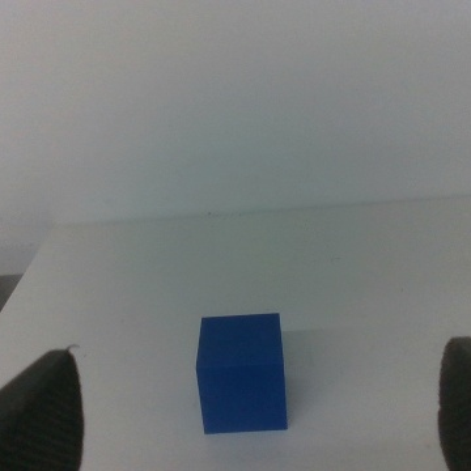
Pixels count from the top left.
Input: I want to know the distance between the gripper fingertips and the blue cube at (x=238, y=348). Answer in centimeters.
Output: 23.3 centimeters.
